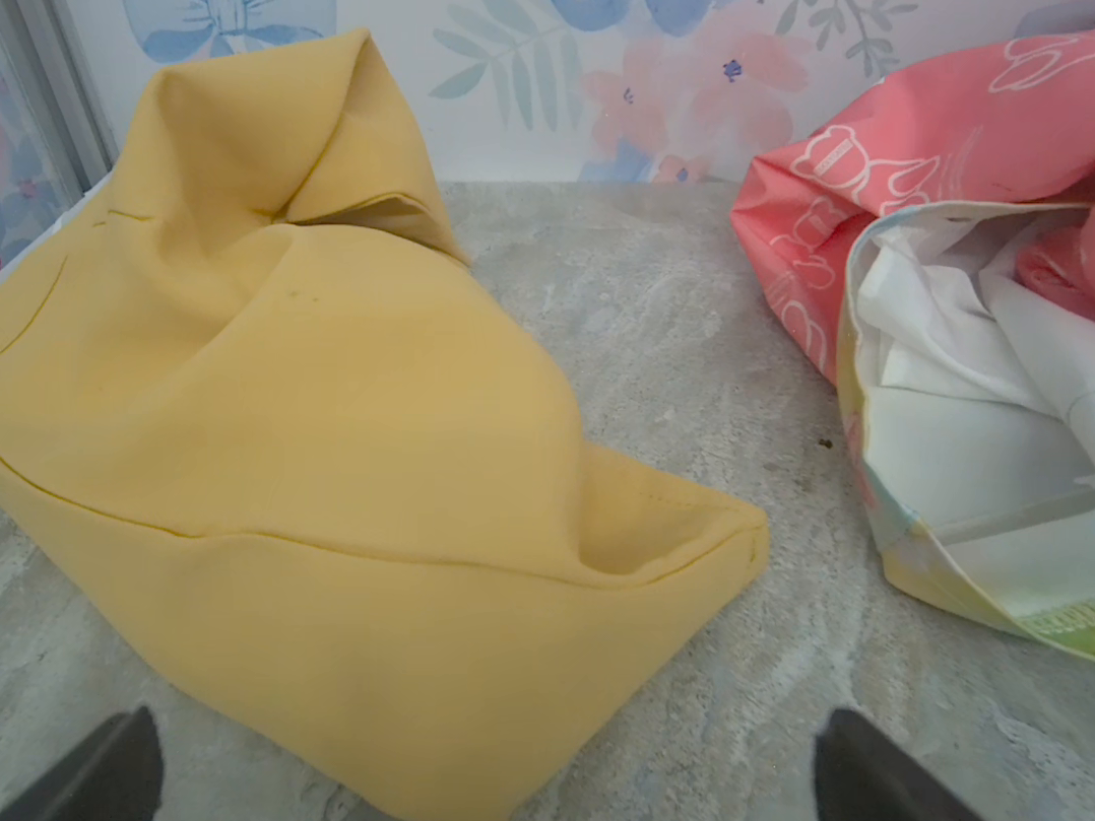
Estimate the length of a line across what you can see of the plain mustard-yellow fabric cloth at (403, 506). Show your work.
Real size ≈ 22.5 cm
Edge pixels: (107, 187), (604, 722)
Size in pixels = sqrt((604 - 107)^2 + (722 - 187)^2) = 730 px
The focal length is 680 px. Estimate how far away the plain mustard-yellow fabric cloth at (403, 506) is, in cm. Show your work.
Distance = focal length * real size / size in pixels = 680 * 22.5 / 730 = 21.0 cm
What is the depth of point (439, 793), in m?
0.169
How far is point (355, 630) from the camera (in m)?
0.171
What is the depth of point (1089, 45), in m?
0.261
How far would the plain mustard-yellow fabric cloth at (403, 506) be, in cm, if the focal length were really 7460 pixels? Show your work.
Distance = focal length * real size / size in pixels = 7460 * 22.5 / 730 = 229.9 cm
